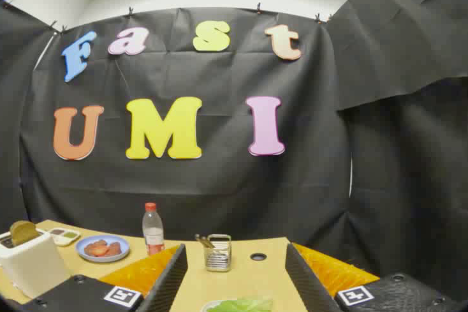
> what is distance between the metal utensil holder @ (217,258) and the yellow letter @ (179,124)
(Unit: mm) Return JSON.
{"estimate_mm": 659}
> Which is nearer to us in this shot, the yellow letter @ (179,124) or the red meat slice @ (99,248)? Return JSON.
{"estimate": "red meat slice"}
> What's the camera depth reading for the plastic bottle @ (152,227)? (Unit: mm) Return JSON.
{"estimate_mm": 518}
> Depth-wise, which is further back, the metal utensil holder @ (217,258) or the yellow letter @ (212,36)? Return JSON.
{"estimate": "yellow letter"}
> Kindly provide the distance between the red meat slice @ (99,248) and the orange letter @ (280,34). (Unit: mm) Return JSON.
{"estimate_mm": 1408}
